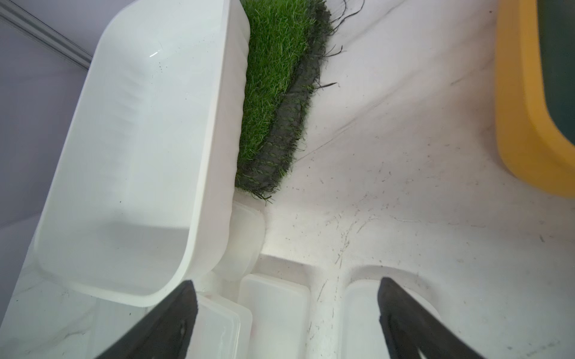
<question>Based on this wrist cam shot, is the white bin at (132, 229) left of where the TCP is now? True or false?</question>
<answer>true</answer>
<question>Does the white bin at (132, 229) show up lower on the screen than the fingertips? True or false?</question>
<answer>false</answer>
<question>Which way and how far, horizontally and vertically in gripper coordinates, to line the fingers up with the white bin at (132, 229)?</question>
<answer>left: 21.5 centimeters / down: 10.3 centimeters</answer>
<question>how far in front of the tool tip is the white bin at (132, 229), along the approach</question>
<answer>about 15.7 centimeters</answer>
